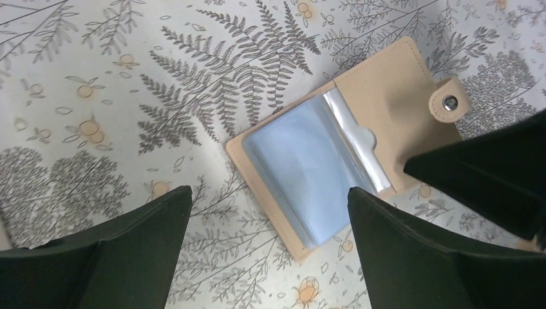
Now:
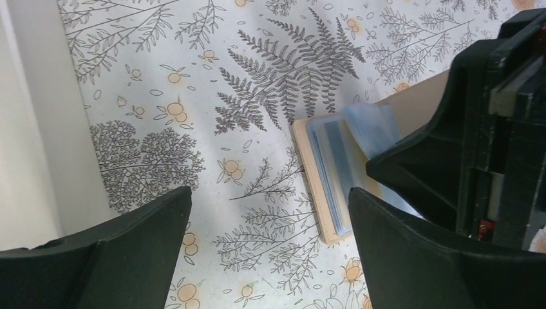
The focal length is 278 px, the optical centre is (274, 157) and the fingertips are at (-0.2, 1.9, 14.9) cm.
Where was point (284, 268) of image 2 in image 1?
[228, 295]
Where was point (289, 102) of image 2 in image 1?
[227, 108]
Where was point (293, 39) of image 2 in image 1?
[230, 33]
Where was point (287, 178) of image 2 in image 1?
[227, 197]
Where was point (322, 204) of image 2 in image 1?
[280, 220]
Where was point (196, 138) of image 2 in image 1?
[117, 159]
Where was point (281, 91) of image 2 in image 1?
[218, 96]
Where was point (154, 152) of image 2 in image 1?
[66, 180]
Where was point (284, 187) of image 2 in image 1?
[224, 207]
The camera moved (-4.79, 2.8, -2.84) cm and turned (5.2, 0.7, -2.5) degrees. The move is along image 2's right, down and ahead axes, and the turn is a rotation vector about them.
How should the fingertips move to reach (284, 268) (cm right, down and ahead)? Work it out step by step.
In image 1: (228, 295)
Lens distortion: small
Corrected for the turn = (228, 295) rotated by (-5.2, -0.7, 2.5) degrees = (215, 326)
Disparity in x = 215 - 284 = -69 px
Pixels from centre = 215 - 274 = -59 px
Depth = (focal length * move right - pixels from centre * move ahead) / disparity = (278 * (-4.79) - (-59) * (-2.84)) / (-69) = (-1331.62 - 167.56) / (-69) = -1499.18 / (-69) = 21.7 cm
Right of the camera = (x - centre x) * depth / focal length = (284 - 274) * 21.7 / 278 = 0.8 cm
Down from the camera = (y - centre y) * depth / focal length = (268 - 157) * 21.7 / 278 = 8.7 cm
From the fingertips = (right, down, depth) - fingertips = (0.8, 8.7, 21.7) - (-0.2, 1.9, 14.9) = (1.0, 6.8, 6.8) cm
Would closing now pinch that exact spot? no
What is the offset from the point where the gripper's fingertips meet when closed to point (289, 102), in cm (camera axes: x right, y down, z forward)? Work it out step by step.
In image 1: (227, 108)
Lens distortion: small
Corrected for the turn = (227, 108) rotated by (-5.2, -0.7, 2.5) degrees = (226, 132)
Disparity in x = 226 - 289 = -63 px
Pixels from centre = 226 - 274 = -48 px
Depth = (focal length * move right - pixels from centre * move ahead) / disparity = (278 * (-4.79) - (-48) * (-2.84)) / (-63) = (-1331.62 - 136.32) / (-63) = -1467.94 / (-63) = 23.3 cm
Right of the camera = (x - centre x) * depth / focal length = (289 - 274) * 23.3 / 278 = 1.3 cm
Down from the camera = (y - centre y) * depth / focal length = (102 - 157) * 23.3 / 278 = -4.6 cm
From the fingertips = (right, down, depth) - fingertips = (1.3, -4.6, 23.3) - (-0.2, 1.9, 14.9) = (1.5, -6.5, 8.4) cm
Would closing now pinch that exact spot? no
